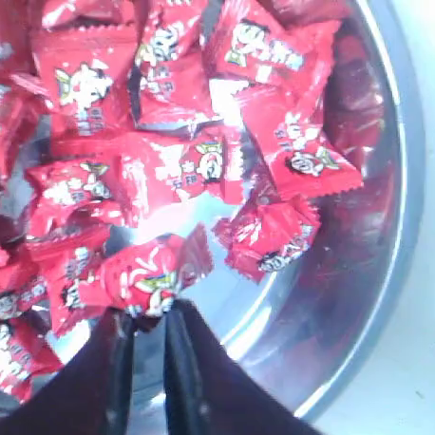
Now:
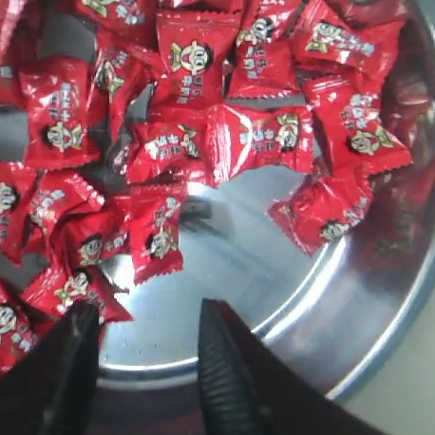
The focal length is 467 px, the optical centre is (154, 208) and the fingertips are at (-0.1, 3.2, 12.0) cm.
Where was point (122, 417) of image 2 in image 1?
out of view
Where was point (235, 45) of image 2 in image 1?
[134, 63]
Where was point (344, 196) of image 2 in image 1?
[284, 226]
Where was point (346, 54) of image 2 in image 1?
[268, 70]
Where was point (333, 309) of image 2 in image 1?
[279, 343]
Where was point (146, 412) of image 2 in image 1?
out of view
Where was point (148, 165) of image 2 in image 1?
[51, 214]
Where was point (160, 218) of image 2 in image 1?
[72, 270]
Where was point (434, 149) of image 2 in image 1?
[388, 159]
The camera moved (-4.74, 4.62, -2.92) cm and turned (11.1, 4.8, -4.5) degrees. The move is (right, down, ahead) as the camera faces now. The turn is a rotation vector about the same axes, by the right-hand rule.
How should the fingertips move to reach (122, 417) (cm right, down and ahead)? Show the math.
In image 1: out of view, so can't triangulate
Depth by eye ≈ 19.7 cm
Right of the camera = (x - centre x) × depth / focal length = (122 - 154) × 19.7 / 467 = -1.3 cm
Down from the camera = (y - centre y) × depth / focal length = (417 - 208) × 19.7 / 467 = 8.8 cm
From the fingertips = (right, down, depth) - fingertips = (-1.3, 8.8, 19.7) - (-0.1, 3.2, 12.0) = (-1.2, 5.6, 7.7) cm
Would the fingertips close on that exact spot? no
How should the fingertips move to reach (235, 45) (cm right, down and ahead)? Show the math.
In image 1: (134, 63)
Lens distortion: small
Without the rotation = (134, 63) rotated by (-11.1, -4.8, 4.5) degrees = (104, 155)
Disparity in x = 104 - 235 = -131 px
Pixels from centre = 104 - 154 = -50 px
Depth = (focal length × move right - pixels from centre × move ahead) / disparity = (467 × (-4.74) - (-50) × (-2.92)) / (-131) = (-2213.58 - 146) / (-131) = -2359.58 / (-131) = 18.0 cm
Right of the camera = (x - centre x) × depth / focal length = (235 - 154) × 18.0 / 467 = 3.1 cm
Down from the camera = (y - centre y) × depth / focal length = (45 - 208) × 18.0 / 467 = -6.3 cm
From the fingertips = (right, down, depth) - fingertips = (3.1, -6.3, 18.0) - (-0.1, 3.2, 12.0) = (3.2, -9.5, 6.0) cm
Would the fingertips close on that exact spot? no
